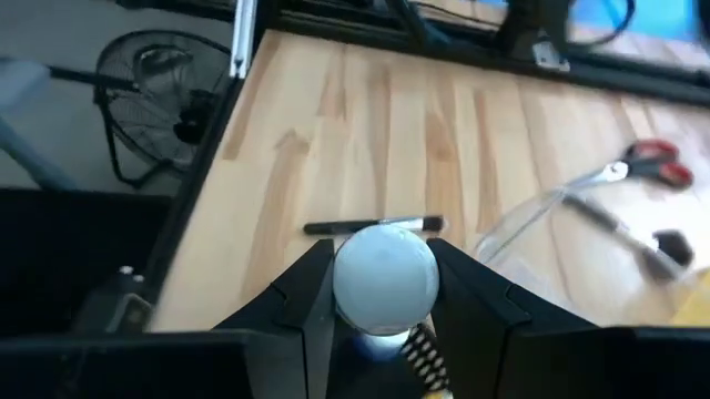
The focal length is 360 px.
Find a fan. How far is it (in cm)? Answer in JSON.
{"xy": [169, 64], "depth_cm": 95.5}
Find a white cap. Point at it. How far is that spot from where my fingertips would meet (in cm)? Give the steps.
Where the fingertips would meet: pixel (389, 259), depth ~ 10.9 cm
White cap: pixel (385, 272), depth ~ 9.0 cm
Ahead = object depth - fingertip depth = 9.0 - 10.9 = -1.9 cm
Right of the fingertips ~ -0.3 cm
Down from the fingertips ~ 0.0 cm
Straight-line distance = sqrt(ahead**2 + right**2 + down**2) = sqrt((-1.9)**2 + (-0.3)**2 + 0.0**2) = 1.9 cm
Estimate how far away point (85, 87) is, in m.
1.445
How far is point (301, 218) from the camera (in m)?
0.358
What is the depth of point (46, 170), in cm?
66.1
